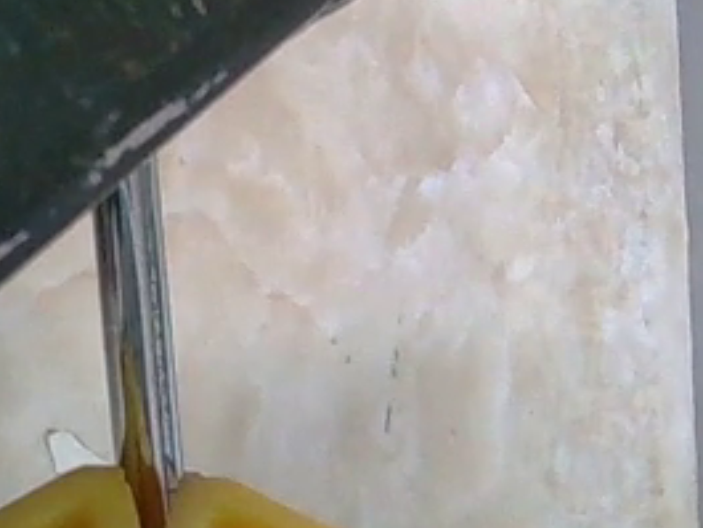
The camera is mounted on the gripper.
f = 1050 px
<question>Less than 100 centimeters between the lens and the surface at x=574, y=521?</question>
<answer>yes</answer>
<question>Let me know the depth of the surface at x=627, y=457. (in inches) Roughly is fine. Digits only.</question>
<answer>18</answer>
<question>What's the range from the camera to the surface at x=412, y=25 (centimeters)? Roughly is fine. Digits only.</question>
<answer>29</answer>
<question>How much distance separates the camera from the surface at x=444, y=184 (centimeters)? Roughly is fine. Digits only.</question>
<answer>30</answer>
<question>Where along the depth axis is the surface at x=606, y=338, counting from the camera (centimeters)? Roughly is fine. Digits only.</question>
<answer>43</answer>
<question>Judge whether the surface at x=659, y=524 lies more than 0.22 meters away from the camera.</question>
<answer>yes</answer>
